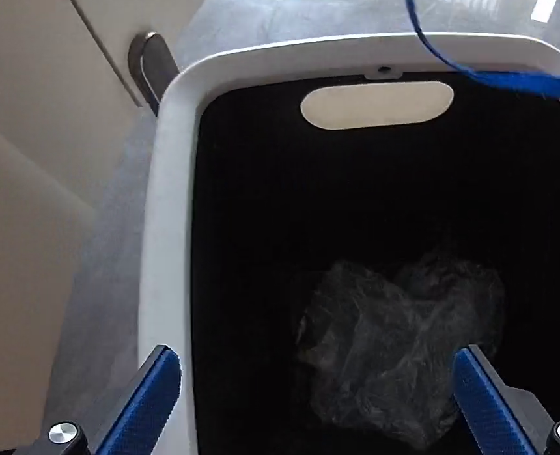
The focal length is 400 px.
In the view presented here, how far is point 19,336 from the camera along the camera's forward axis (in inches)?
8.51

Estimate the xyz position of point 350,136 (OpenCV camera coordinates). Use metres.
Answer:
(0.035, -0.046, 0.197)

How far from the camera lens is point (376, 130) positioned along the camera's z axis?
193 mm

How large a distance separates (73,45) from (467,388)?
290 mm

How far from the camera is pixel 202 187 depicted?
16.6cm

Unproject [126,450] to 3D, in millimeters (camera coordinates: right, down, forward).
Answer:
(-34, 48, 73)

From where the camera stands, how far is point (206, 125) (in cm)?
16.8

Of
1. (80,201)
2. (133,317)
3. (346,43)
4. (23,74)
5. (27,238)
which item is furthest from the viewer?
(133,317)

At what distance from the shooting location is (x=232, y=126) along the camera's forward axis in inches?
7.12

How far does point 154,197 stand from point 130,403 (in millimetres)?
77

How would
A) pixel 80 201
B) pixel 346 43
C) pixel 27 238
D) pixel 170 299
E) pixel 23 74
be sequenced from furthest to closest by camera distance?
1. pixel 80 201
2. pixel 27 238
3. pixel 23 74
4. pixel 346 43
5. pixel 170 299

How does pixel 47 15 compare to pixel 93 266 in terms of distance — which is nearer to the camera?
pixel 47 15

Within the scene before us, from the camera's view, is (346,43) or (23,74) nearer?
(346,43)

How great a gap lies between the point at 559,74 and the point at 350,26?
47.0cm

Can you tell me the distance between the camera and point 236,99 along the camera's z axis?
169 mm

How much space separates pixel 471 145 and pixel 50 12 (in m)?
0.267

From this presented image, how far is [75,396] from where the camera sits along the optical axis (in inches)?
15.31

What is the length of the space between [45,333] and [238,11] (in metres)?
0.574

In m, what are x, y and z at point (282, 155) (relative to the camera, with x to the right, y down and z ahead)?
(0.001, -0.037, 0.207)

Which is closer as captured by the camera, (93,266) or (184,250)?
(184,250)

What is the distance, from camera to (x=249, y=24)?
582 millimetres

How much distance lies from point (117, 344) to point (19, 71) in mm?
310

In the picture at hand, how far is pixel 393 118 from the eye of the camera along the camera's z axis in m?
0.185
